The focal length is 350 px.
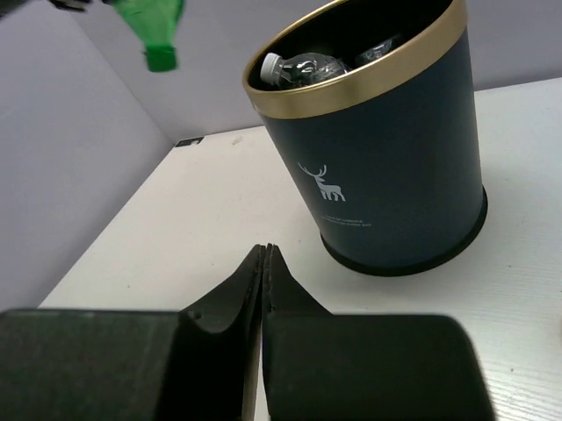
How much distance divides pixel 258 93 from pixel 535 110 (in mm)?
457

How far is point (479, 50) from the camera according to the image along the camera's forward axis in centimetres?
57.3

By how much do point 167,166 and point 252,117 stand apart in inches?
11.29

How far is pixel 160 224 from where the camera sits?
0.766 m

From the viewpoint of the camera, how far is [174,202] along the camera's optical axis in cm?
80.8

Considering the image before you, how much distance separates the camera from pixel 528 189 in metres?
0.429

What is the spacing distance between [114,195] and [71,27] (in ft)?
1.406

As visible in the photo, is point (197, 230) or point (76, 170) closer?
point (197, 230)

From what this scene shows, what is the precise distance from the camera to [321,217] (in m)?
0.422

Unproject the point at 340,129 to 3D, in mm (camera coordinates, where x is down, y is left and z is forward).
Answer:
(-75, -51, 297)

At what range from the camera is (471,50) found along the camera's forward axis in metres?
0.579

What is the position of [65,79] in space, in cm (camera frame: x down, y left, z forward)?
(-33.6, 53.2, 83.7)

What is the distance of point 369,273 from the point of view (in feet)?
1.454

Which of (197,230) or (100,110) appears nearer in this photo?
(197,230)

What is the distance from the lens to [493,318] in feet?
1.137

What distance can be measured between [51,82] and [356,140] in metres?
0.838

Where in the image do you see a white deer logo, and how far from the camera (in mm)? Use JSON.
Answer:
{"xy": [327, 189], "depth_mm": 359}

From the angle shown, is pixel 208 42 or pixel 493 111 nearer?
pixel 493 111
